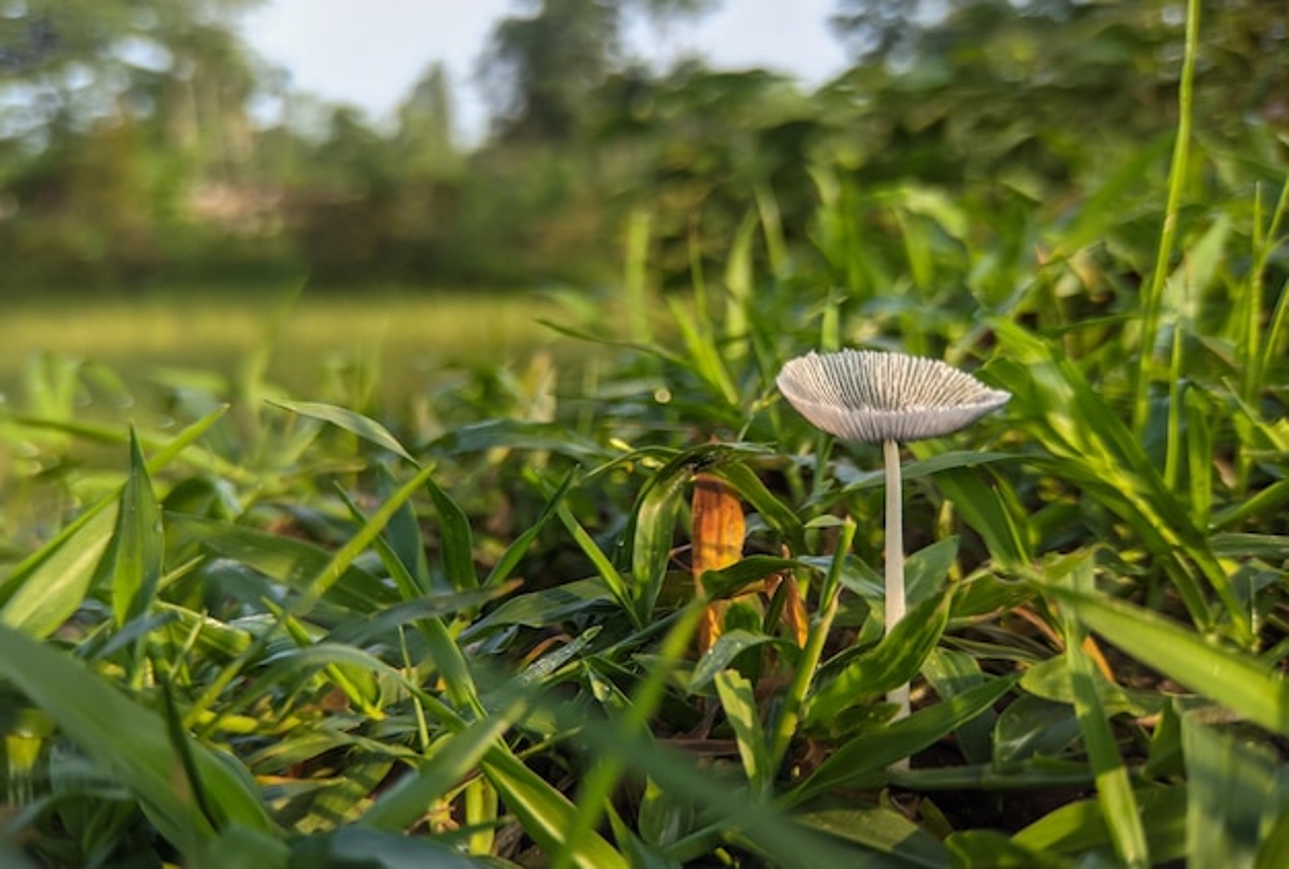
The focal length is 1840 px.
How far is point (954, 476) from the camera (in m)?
0.306
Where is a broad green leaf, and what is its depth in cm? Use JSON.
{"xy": [287, 561], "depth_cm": 29.5}
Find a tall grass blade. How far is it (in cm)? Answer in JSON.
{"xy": [136, 542], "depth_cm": 27.5}
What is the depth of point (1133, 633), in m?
0.222
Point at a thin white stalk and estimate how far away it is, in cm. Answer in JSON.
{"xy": [894, 559], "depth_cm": 25.1}
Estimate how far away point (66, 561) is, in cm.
27.9
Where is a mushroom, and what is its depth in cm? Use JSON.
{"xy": [888, 421], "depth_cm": 24.5}
